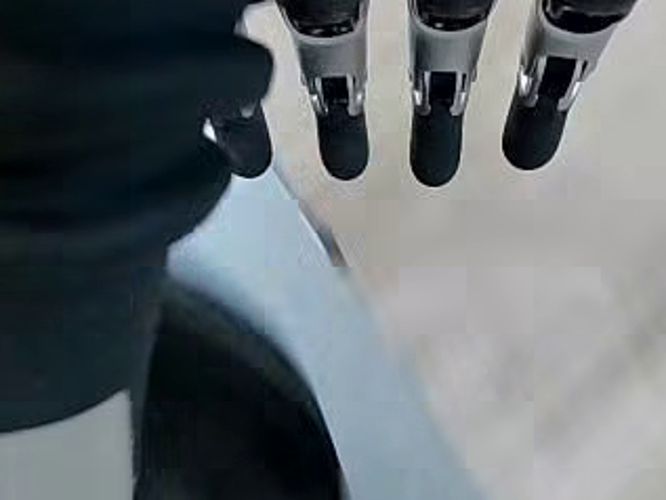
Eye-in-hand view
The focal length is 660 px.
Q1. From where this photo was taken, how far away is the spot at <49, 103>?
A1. Around 4.8 centimeters

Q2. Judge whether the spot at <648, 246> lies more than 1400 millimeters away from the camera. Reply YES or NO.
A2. NO

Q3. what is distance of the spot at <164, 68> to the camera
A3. Around 5.5 centimeters

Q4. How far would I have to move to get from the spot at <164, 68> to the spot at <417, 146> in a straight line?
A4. Around 13.3 centimeters

